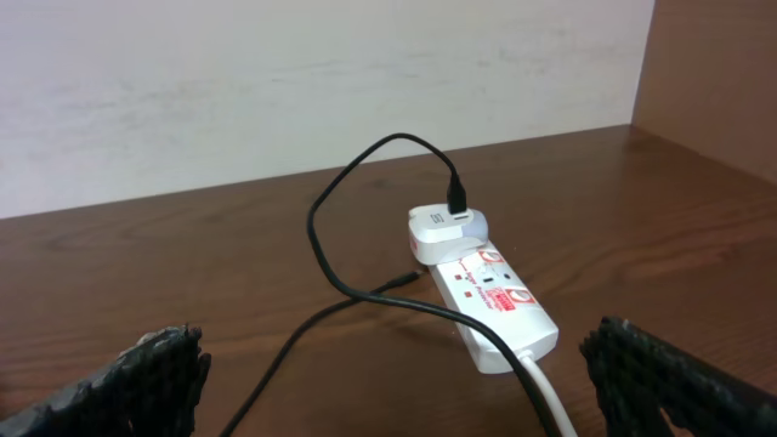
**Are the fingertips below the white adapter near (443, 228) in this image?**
Yes.

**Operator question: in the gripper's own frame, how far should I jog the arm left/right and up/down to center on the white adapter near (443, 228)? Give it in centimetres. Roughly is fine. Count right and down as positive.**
5, 8

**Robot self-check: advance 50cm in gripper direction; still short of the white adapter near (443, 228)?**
No.

